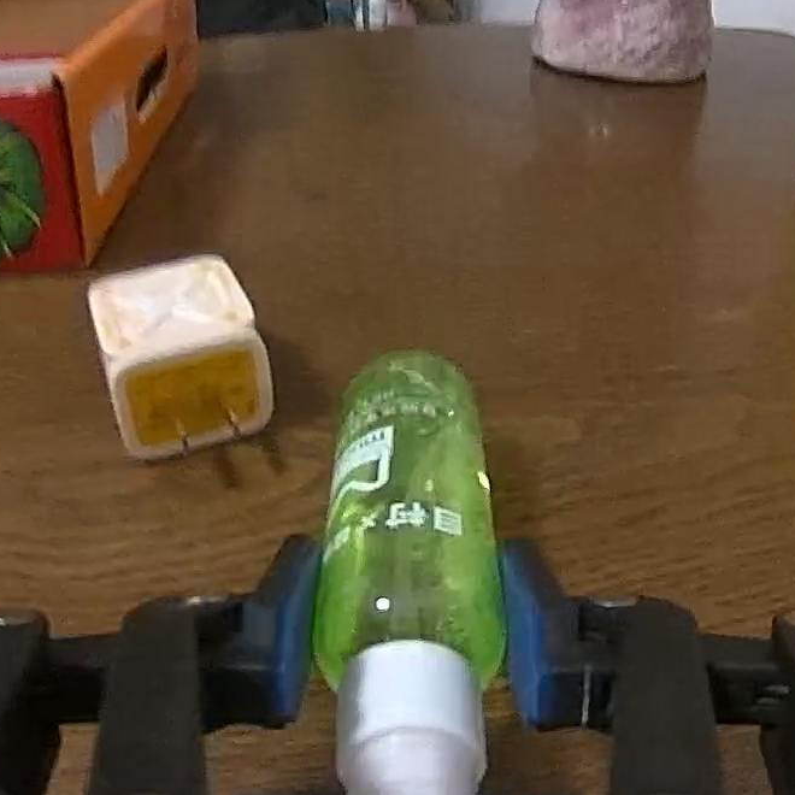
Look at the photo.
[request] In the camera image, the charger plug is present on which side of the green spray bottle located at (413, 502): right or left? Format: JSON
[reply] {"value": "left"}
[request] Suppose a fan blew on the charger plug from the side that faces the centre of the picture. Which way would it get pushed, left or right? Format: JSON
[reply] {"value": "left"}
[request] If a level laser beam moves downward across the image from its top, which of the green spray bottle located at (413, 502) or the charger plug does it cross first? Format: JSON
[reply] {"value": "the charger plug"}
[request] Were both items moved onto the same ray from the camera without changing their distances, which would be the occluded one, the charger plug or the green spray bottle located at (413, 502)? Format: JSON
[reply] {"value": "the charger plug"}
